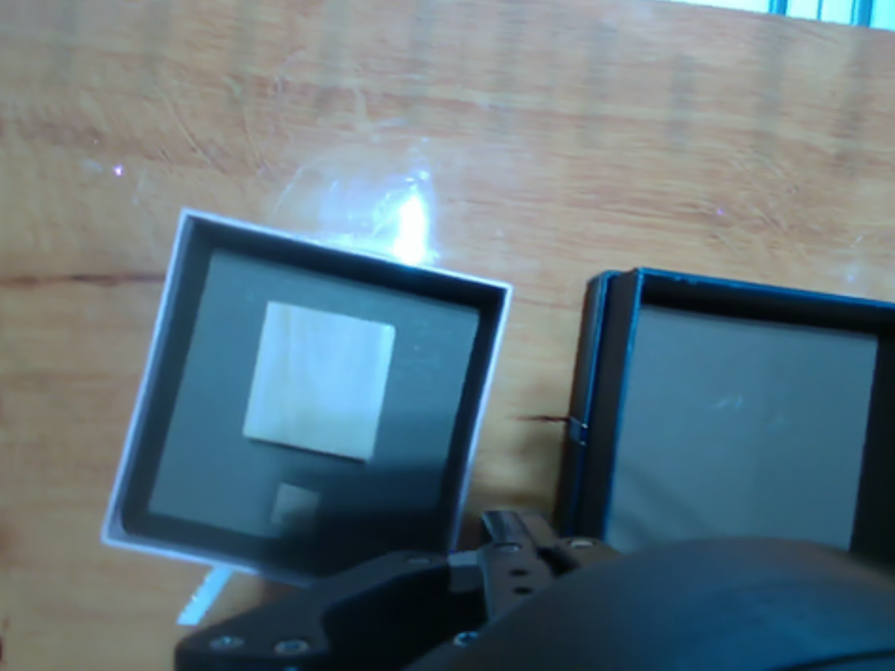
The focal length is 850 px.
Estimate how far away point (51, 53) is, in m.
0.437
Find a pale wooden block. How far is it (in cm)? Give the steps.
Pixel: (325, 349)
Edges: (306, 447), (332, 314)
Size in the image = √((332 − 306)² + (447 − 314)²) = 136 px
True size ≈ 5.9 cm
Distance from the camera = focal length × true size / size in the image = 850 × 5.9 / 136 = 36.9 cm
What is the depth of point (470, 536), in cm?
43.6
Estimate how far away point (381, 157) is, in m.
0.439
